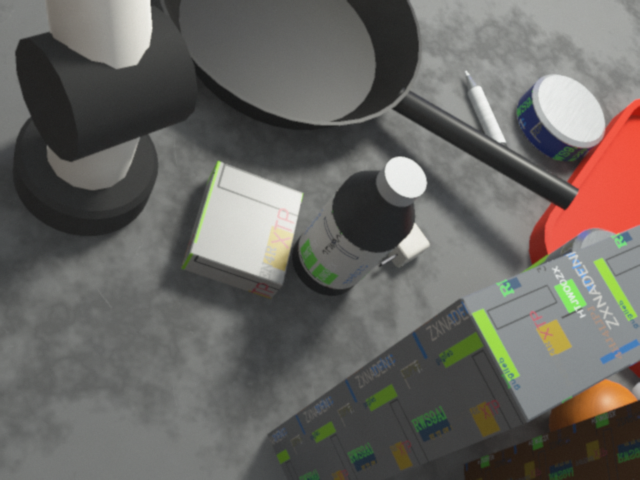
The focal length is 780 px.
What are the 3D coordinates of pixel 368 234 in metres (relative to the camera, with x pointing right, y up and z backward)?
(0.033, 0.004, -0.526)

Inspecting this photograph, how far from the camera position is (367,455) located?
0.432 m

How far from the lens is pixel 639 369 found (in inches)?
27.04

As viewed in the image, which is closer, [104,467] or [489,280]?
[104,467]

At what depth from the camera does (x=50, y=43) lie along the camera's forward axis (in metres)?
0.433

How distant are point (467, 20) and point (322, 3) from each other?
0.556ft

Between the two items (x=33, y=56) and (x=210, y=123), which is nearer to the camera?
(x=33, y=56)

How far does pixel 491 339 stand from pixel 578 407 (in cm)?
30.3

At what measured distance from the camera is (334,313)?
60.5cm

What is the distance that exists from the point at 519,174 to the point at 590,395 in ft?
0.621

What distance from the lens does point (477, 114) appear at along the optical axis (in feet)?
2.474

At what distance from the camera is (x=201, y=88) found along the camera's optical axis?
65.0cm

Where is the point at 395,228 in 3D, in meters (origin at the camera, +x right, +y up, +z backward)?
(0.051, 0.008, -0.527)

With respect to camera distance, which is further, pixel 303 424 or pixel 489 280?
pixel 489 280

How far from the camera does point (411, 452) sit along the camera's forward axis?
1.291 feet

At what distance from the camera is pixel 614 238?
380mm

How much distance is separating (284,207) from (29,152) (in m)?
0.185
